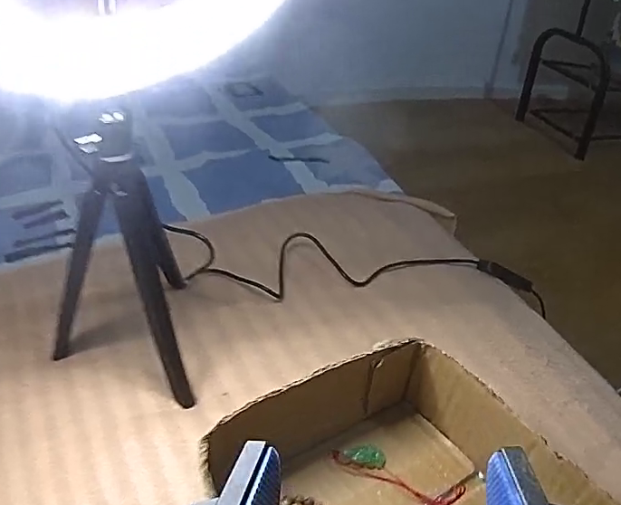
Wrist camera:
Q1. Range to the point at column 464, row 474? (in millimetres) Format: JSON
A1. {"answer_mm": 330}

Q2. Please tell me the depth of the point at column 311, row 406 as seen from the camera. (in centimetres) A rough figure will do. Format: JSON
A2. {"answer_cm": 33}

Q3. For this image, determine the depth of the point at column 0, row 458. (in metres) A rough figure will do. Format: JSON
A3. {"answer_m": 0.32}

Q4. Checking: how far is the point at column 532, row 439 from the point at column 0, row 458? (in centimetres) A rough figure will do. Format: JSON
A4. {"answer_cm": 35}

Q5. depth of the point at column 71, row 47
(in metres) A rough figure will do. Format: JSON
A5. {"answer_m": 0.28}

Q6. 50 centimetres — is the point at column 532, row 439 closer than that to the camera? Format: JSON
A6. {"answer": true}

